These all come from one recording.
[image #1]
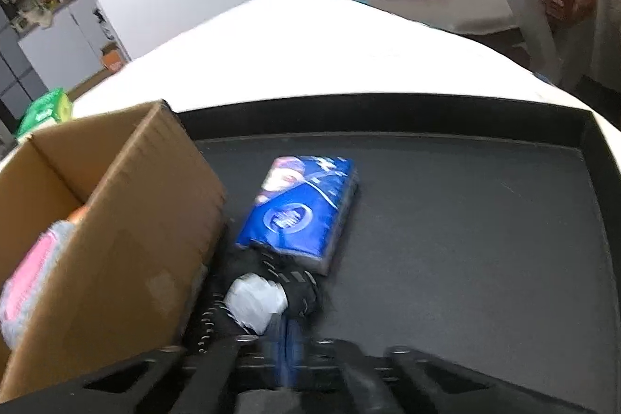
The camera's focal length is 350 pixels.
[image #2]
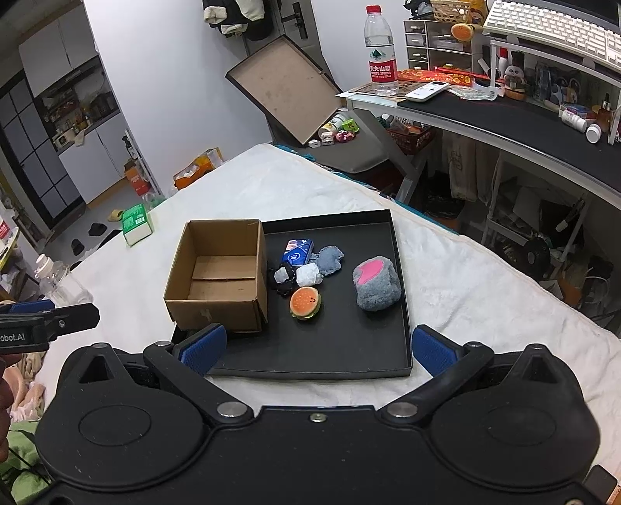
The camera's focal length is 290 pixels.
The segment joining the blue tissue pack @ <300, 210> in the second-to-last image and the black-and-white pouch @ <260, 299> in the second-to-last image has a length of 5.4 centimeters.
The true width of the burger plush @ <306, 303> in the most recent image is 4.9 centimeters.
